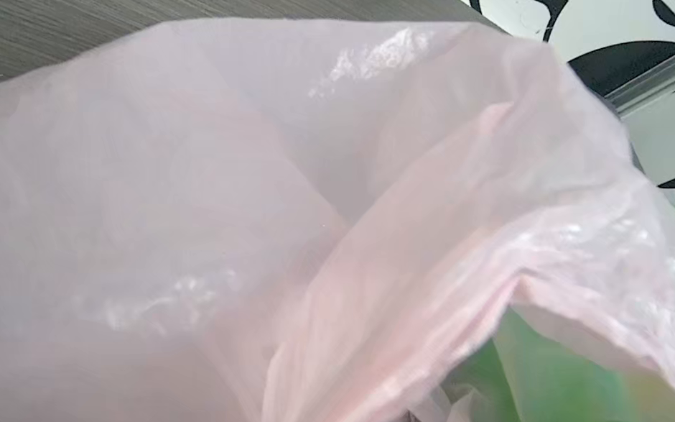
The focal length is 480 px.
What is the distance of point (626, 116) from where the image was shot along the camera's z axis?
2.951 ft

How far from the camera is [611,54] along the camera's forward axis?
816mm

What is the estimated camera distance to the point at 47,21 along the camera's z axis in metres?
0.23

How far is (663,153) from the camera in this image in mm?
857

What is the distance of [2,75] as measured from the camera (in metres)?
0.20

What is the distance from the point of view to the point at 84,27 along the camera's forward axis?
0.786ft
